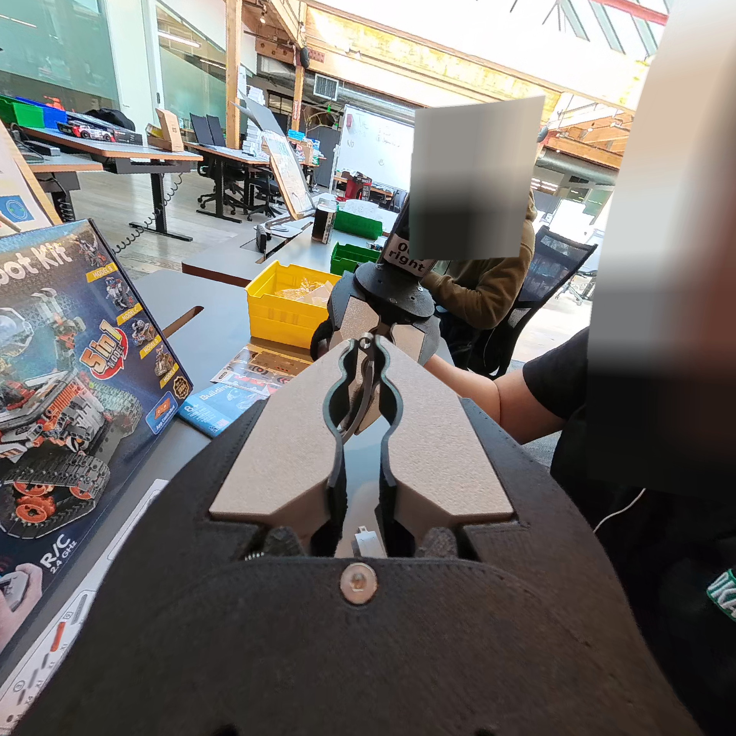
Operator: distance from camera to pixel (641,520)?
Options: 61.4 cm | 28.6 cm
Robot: 28.6 cm
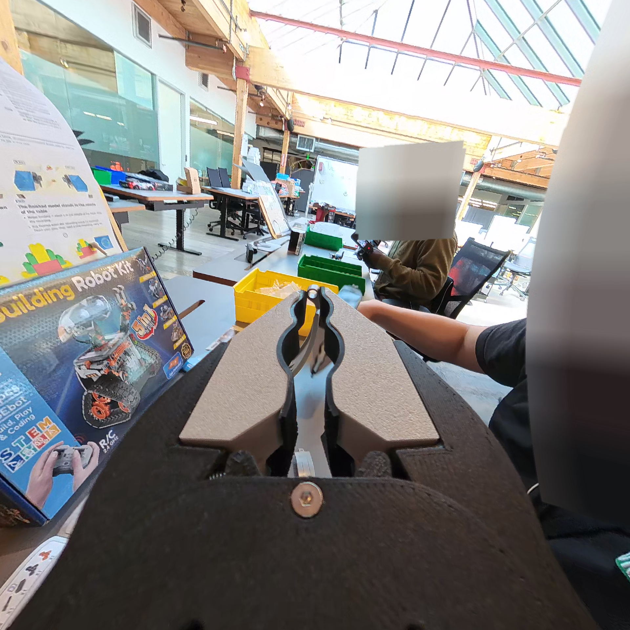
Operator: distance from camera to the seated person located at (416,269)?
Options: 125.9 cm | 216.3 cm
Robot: 125.9 cm
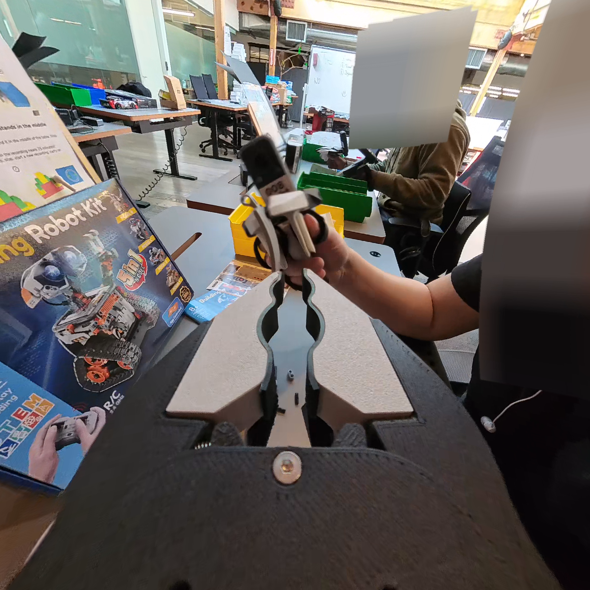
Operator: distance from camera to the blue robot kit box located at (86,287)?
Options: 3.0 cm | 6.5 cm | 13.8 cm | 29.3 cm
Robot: 29.3 cm
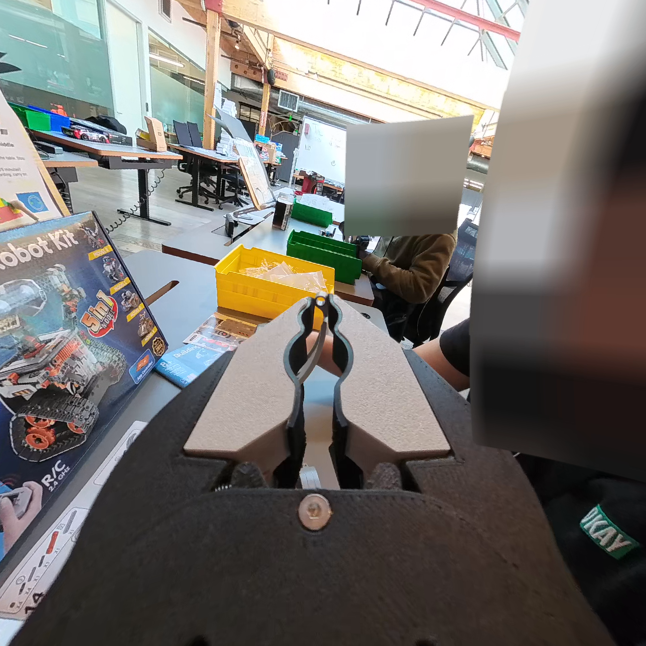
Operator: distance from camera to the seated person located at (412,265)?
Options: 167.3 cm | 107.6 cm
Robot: 107.6 cm
